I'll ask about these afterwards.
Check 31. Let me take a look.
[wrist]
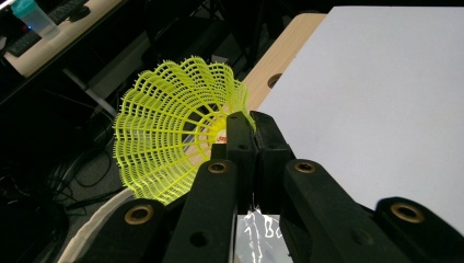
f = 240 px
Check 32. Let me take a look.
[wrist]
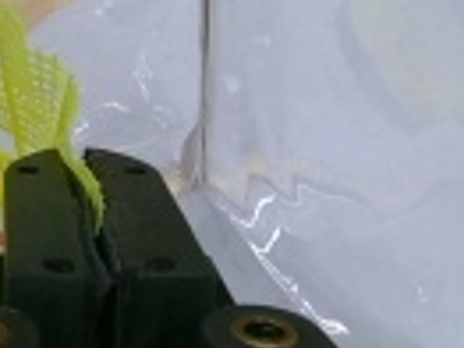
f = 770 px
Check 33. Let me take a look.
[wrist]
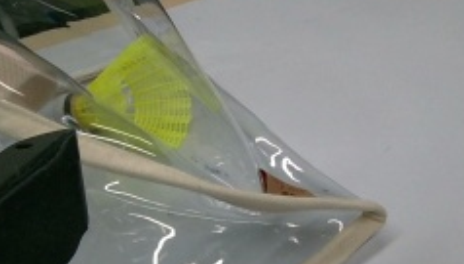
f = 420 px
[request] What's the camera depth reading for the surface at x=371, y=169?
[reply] 22.2 cm
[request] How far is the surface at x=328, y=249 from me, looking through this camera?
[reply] 17.2 cm
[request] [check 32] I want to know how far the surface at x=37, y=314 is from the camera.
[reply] 8.2 cm
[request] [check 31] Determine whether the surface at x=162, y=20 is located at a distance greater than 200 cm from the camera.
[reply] no
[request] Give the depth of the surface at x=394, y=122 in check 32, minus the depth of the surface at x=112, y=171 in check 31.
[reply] -115.5 cm
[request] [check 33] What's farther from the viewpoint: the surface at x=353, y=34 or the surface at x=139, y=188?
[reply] the surface at x=353, y=34
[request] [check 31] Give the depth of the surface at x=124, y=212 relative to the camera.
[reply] 6.0 cm
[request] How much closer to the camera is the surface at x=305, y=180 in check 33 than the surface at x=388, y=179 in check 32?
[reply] 7.3 cm
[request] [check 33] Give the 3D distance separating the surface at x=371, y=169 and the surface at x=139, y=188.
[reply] 12.2 cm
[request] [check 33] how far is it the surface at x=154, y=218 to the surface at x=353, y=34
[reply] 24.6 cm
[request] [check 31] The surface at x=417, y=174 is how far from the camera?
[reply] 31.2 cm
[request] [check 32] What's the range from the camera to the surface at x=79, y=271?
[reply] 8.4 cm
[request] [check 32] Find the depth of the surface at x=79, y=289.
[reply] 8.3 cm
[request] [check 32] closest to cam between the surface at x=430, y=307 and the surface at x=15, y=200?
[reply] the surface at x=15, y=200
